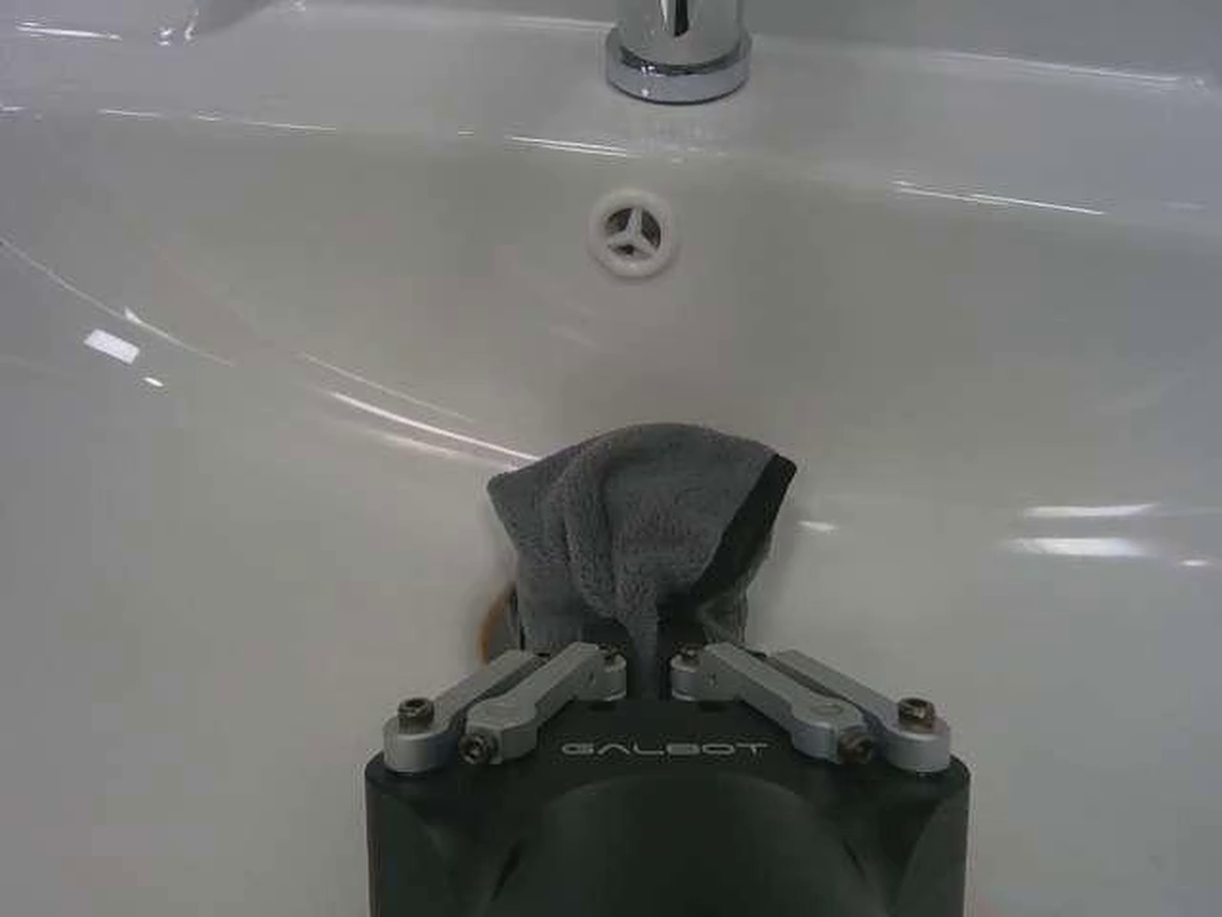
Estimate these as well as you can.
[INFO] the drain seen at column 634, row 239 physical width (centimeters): 3
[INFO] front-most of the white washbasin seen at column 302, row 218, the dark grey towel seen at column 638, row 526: dark grey towel
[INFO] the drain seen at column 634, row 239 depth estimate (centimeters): 23
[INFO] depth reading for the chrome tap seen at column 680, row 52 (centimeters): 23
